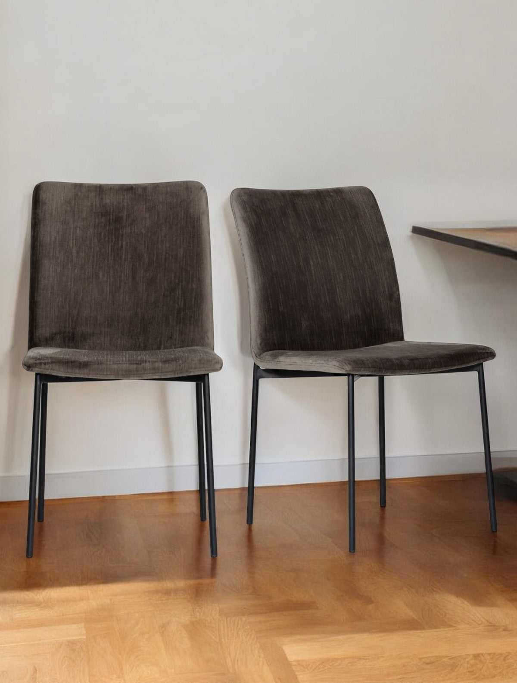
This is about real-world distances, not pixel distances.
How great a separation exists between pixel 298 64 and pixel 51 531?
1514 mm

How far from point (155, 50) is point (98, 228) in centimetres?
56

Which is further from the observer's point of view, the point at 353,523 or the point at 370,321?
the point at 370,321

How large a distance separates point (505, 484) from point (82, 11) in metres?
1.86

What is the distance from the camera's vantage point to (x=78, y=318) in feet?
6.92

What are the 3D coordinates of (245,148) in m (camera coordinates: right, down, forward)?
(-0.04, -0.58, 2.35)

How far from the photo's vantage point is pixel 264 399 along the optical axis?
7.99 feet

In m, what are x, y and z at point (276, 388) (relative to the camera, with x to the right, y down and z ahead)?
(0.06, 0.15, 2.45)

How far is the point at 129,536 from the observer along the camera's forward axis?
1.99m

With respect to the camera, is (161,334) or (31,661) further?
(161,334)

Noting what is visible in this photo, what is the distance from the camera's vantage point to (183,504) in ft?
7.44

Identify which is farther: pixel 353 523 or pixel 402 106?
pixel 402 106

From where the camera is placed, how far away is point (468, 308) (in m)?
2.54

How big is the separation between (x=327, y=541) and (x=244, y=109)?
50.0 inches

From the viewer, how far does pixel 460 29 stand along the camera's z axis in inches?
96.3

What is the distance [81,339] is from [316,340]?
639mm

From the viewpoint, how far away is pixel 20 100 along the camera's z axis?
2199 millimetres

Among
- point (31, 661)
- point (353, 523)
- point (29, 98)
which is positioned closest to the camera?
point (31, 661)

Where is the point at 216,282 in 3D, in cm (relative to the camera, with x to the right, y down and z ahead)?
(-13, -18, 237)

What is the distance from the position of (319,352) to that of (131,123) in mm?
879

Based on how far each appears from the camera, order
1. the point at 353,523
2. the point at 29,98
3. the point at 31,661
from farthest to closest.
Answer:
the point at 29,98 → the point at 353,523 → the point at 31,661

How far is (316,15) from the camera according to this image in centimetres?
236

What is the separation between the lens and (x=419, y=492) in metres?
2.40
